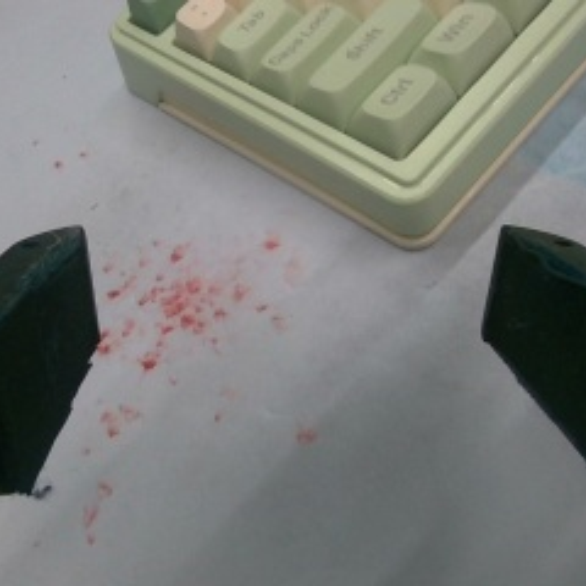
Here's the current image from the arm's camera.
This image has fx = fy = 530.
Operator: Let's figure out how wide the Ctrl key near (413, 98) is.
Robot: about 0.022m
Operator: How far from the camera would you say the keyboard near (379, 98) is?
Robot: about 0.131m
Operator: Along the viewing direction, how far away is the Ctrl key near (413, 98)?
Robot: about 0.127m
